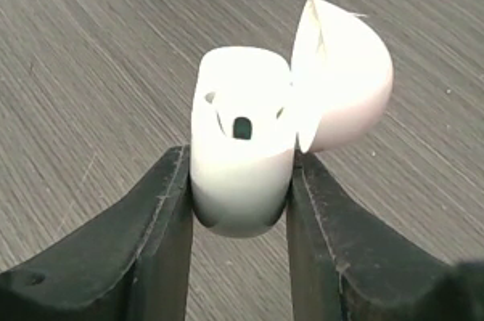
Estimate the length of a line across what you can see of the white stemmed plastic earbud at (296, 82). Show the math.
True size ~ 4.8 cm
Edges: (192, 187), (360, 19)
Size in pixels = sqrt((360 - 192)**2 + (187 - 19)**2) = 238 px
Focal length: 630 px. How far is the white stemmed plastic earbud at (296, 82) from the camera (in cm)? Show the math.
Distance from the camera = focal length * true size / size in pixels = 630 * 4.8 / 238 = 12.7 cm
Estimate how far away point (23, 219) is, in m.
0.289
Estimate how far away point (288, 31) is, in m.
0.392
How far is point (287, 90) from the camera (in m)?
0.128
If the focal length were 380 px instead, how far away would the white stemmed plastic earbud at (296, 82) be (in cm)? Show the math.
Distance from the camera = focal length * true size / size in pixels = 380 * 4.8 / 238 = 7.7 cm
